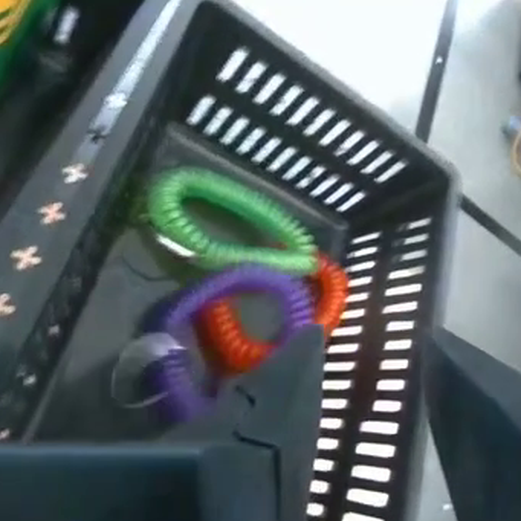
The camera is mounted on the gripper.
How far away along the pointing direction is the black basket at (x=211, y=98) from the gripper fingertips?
8.2 cm
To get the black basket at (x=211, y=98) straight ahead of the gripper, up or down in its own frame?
up
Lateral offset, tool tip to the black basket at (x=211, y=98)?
left: 5.3 cm
